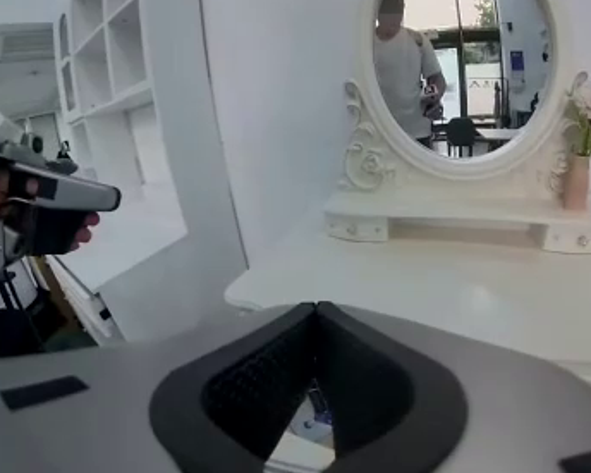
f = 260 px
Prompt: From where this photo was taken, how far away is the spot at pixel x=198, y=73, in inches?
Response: ~30.6 in.

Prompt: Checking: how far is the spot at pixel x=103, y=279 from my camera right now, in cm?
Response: ~67.5 cm.

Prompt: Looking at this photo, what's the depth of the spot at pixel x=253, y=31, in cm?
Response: ~66.2 cm.

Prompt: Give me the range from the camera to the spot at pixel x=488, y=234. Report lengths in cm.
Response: ~57.3 cm.

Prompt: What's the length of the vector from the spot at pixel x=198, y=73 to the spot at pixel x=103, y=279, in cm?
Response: ~72.5 cm.

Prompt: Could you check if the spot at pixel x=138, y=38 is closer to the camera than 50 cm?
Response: No.

